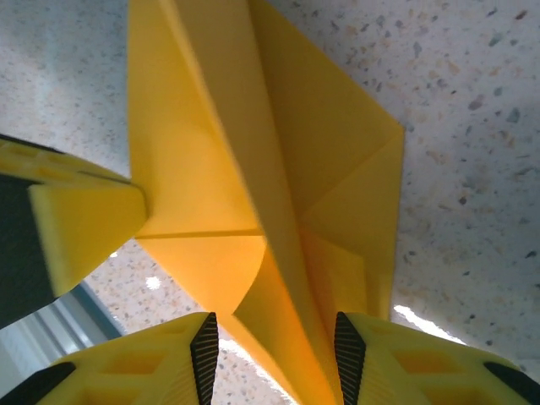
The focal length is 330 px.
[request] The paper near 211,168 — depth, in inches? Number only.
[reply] 4.7
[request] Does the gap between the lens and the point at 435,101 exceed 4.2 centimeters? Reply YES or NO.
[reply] YES
